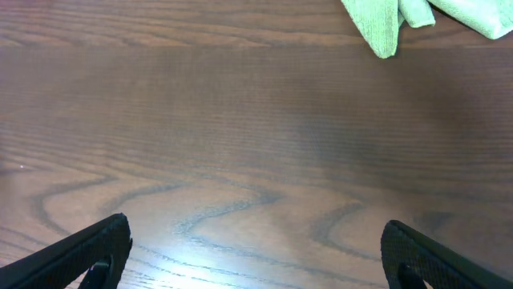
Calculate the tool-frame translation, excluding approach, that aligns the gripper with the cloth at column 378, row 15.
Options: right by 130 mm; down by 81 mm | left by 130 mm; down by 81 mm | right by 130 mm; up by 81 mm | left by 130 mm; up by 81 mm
right by 130 mm; up by 81 mm
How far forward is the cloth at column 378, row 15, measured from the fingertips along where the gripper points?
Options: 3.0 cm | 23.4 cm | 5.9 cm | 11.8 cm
23.4 cm
